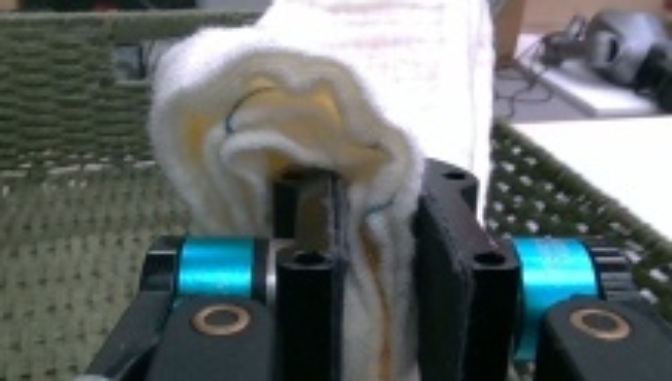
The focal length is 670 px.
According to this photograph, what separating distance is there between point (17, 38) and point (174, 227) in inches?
6.05

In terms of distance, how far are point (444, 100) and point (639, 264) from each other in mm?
146

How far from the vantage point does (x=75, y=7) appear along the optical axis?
2.583m

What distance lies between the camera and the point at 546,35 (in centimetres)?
290.2

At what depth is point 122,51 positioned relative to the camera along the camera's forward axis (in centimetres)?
44.6

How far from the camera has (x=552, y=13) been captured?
10.115 ft

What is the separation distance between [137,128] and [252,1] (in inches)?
63.52

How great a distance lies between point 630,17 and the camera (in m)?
2.718

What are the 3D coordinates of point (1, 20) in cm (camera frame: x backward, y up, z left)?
(-40.0, 10.5, 20.5)

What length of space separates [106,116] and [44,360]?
192 millimetres

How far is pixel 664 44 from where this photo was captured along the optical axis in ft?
8.529

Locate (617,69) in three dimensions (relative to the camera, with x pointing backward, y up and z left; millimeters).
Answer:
(-2607, 462, -1071)

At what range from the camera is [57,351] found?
32.3 centimetres

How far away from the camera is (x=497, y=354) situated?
0.078m

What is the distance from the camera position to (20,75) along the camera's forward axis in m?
0.419

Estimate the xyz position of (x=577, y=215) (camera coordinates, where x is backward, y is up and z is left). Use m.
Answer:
(-0.280, -0.010, -0.098)
